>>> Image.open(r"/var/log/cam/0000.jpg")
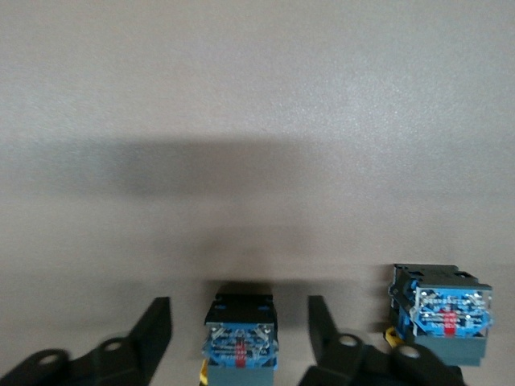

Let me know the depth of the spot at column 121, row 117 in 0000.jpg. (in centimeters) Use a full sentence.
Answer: The range from the camera to the spot at column 121, row 117 in 0000.jpg is 15.7 cm.
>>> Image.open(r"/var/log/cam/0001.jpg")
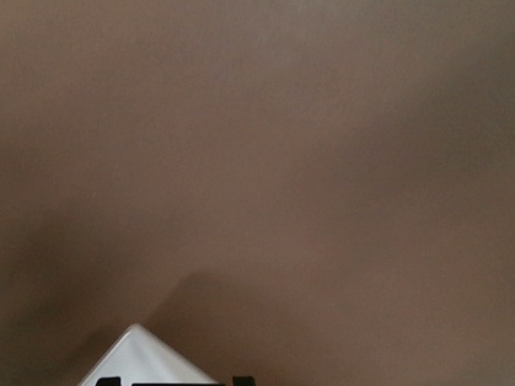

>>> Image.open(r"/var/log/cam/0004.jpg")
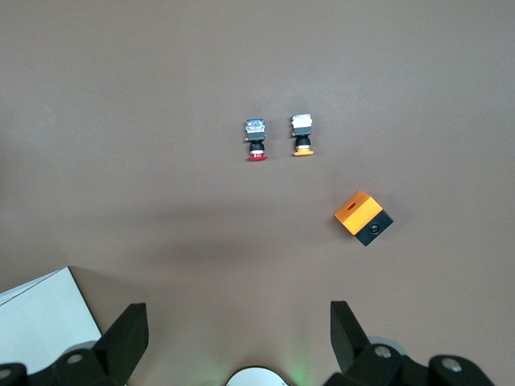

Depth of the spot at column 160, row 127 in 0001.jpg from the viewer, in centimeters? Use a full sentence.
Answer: In camera coordinates, the spot at column 160, row 127 in 0001.jpg has a depth of 36.2 cm.
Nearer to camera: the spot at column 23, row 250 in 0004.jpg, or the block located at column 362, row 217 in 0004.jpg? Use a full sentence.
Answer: Comparing the spot at column 23, row 250 in 0004.jpg with the block located at column 362, row 217 in 0004.jpg, the nearer to the camera is the block located at column 362, row 217 in 0004.jpg.
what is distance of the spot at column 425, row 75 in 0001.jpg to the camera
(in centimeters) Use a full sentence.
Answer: The z-distance from the camera to the spot at column 425, row 75 in 0001.jpg is 39.0 cm.
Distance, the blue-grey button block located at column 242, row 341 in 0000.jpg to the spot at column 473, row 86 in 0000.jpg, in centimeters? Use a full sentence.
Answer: The actual distance between the blue-grey button block located at column 242, row 341 in 0000.jpg and the spot at column 473, row 86 in 0000.jpg is close to 16.3 cm.
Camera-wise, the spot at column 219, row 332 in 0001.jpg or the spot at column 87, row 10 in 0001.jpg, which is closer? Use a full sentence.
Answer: Checking the spot at column 219, row 332 in 0001.jpg against the spot at column 87, row 10 in 0001.jpg, the one with less depth is the spot at column 87, row 10 in 0001.jpg.
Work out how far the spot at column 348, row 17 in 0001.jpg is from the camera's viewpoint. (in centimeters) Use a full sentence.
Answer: Seen from the camera, the spot at column 348, row 17 in 0001.jpg lies at a depth of 37.3 cm.
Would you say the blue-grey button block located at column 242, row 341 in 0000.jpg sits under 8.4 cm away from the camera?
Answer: No.
